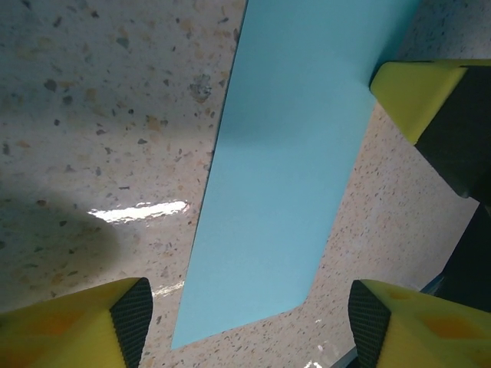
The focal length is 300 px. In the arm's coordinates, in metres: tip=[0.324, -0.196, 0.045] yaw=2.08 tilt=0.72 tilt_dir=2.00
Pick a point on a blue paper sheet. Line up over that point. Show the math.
Blue paper sheet: pixel (299, 103)
Spot straight below the gripper: (191, 237)
Gap right in the picture ≈ 0.056 m
Gap up in the picture ≈ 0.043 m
Picture right, in the arm's axes = (cos(yaw), sin(yaw)) = (cos(2.08), sin(2.08)) = (-0.487, 0.873)
Picture up, in the arm's axes = (-sin(yaw), cos(yaw)) = (-0.873, -0.487)
Move = gap right * picture right + gap up * picture up = 0.056 * (-0.487, 0.873) + 0.043 * (-0.873, -0.487) = (-0.065, 0.028) m
Goal = tip + move = (0.324, -0.196) + (-0.065, 0.028) = (0.259, -0.168) m
Distance to move = sqrt((-0.065)^2 + 0.028^2) = 0.071 m
Lined up already (within 0.02 m)? 0.071 >= 0.02, so no
